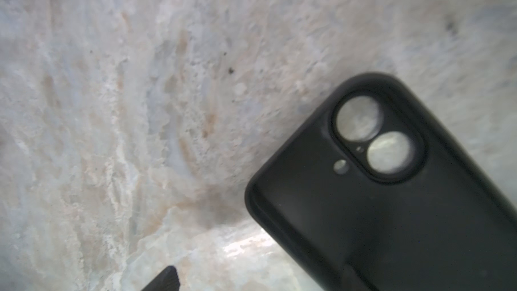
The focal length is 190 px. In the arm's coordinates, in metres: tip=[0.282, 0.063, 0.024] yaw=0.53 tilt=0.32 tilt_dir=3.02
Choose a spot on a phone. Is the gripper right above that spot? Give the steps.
Phone: pixel (404, 232)
Where the gripper would land: (263, 258)
Offset right in the image ≈ 0.063 m
Offset up in the image ≈ 0.027 m
Image right, in the arm's axes = (cos(yaw), sin(yaw)) = (cos(0.53), sin(0.53)) = (0.863, 0.506)
Image up, in the arm's axes = (-sin(yaw), cos(yaw)) = (-0.506, 0.863)
Move = offset right * image right + offset up * image up = 0.063 * (0.863, 0.506) + 0.027 * (-0.506, 0.863) = (0.041, 0.055) m
Goal = tip + move = (0.282, 0.063) + (0.041, 0.055) = (0.323, 0.118) m
Length of the move = sqrt(0.041^2 + 0.055^2) = 0.069 m
Lined up (within 0.02 m)? 0.069 >= 0.02, so no
